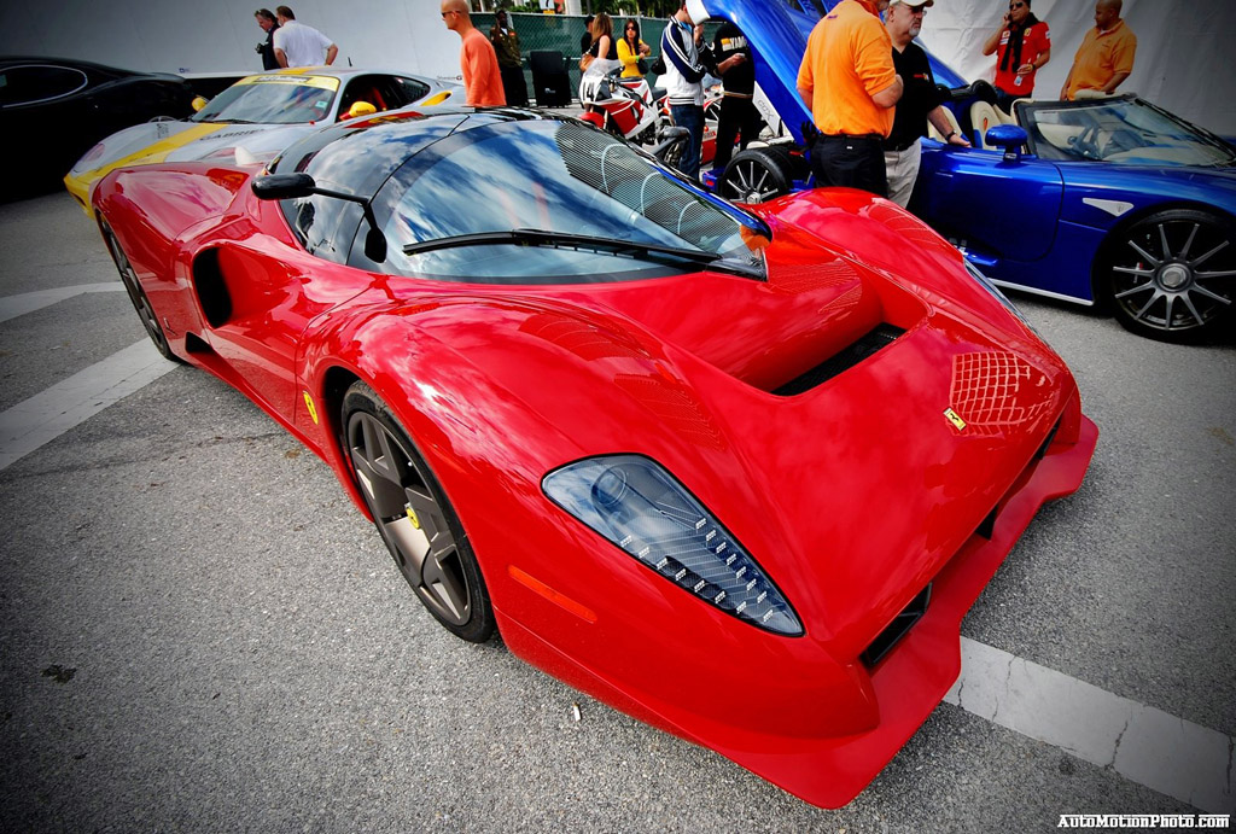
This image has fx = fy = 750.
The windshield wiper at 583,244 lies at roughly 2.28 m from the camera.
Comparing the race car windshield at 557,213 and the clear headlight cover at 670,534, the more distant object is the race car windshield.
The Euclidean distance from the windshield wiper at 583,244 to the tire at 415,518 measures 0.95 m.
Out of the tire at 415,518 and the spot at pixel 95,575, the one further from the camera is the spot at pixel 95,575.
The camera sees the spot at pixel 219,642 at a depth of 2.21 m.
